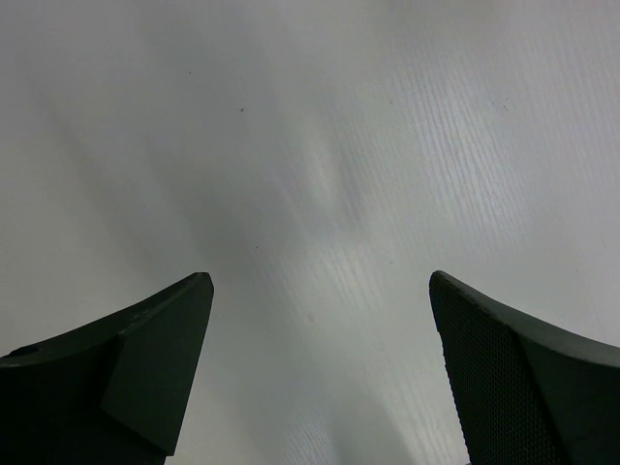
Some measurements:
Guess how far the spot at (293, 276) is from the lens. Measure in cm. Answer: About 23.9 centimeters.
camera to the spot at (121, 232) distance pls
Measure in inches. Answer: About 8.8 inches.
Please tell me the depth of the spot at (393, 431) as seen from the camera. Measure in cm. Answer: About 27.3 centimeters.
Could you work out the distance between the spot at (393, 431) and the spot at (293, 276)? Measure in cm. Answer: About 14.1 centimeters.
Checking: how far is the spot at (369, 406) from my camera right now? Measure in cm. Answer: About 26.7 centimeters.
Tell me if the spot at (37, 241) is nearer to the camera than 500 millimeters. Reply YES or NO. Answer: YES.
